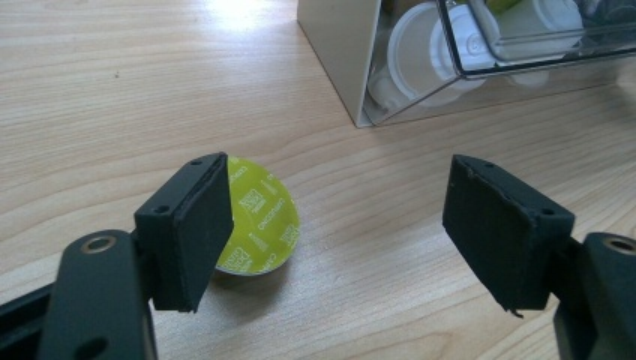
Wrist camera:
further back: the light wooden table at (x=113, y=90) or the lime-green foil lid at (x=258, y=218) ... the light wooden table
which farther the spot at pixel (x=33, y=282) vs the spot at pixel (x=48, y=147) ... the spot at pixel (x=48, y=147)
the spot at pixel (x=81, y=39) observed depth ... 8.6 inches
